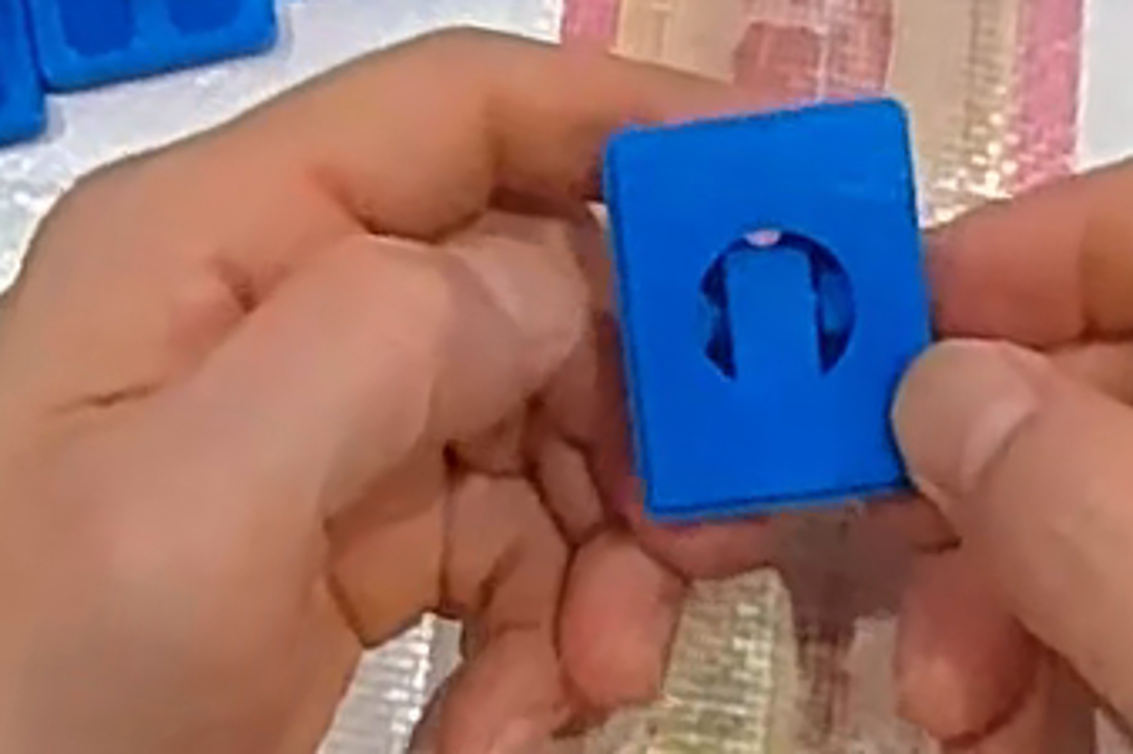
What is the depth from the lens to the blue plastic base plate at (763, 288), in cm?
22.4
